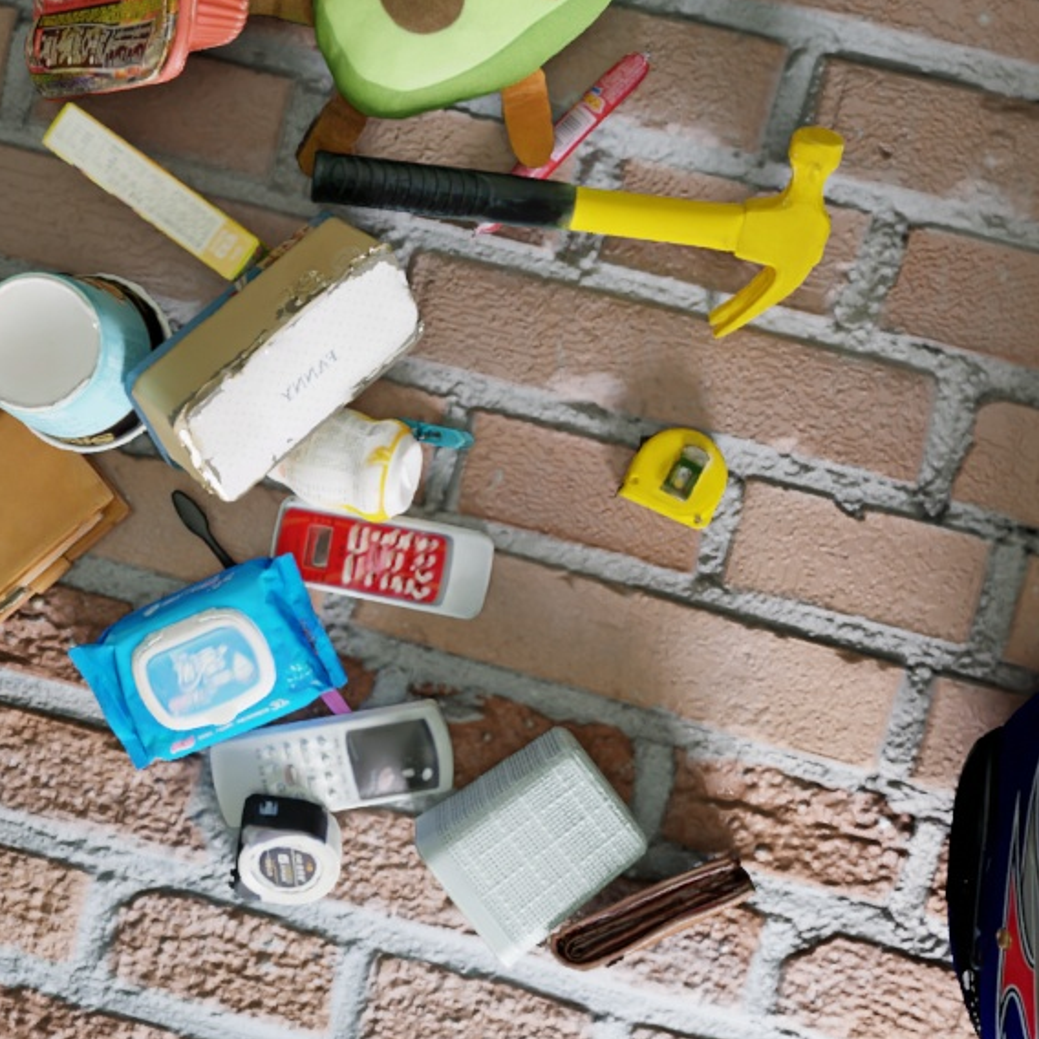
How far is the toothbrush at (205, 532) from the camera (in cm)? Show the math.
Edge pixels: (174, 489), (343, 714)
Actual size across the line of sight ≈ 17.7 cm
Size in the image = √((343 - 174)² + (714 - 489)²) = 281 px
Focal length ≈ 1680 px
Distance from the camera = focal length × actual size / size in the image = 1680 × 17.7 / 281 = 105.8 cm
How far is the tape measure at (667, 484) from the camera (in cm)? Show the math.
Edge pixels: (634, 455), (724, 494)
Actual size across the line of sight ≈ 5.9 cm
Size in the image = √((724 - 634)² + (494 - 455)²) = 98 px
Distance from the camera = focal length × actual size / size in the image = 1680 × 5.9 / 98 = 101.1 cm
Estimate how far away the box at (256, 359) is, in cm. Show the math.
Edge pixels: (163, 455), (393, 253)
Actual size across the line of sight ≈ 17.8 cm
Size in the image = √((393 - 163)² + (455 - 253)²) = 306 px
Distance from the camera = focal length × actual size / size in the image = 1680 × 17.8 / 306 = 97.7 cm
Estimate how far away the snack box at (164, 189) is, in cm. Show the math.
Edge pixels: (53, 119), (251, 266)
Actual size across the line of sight ≈ 14.8 cm
Size in the image = √((251 - 53)² + (266 - 119)²) = 247 px
Distance from the camera = focal length × actual size / size in the image = 1680 × 14.8 / 247 = 100.7 cm
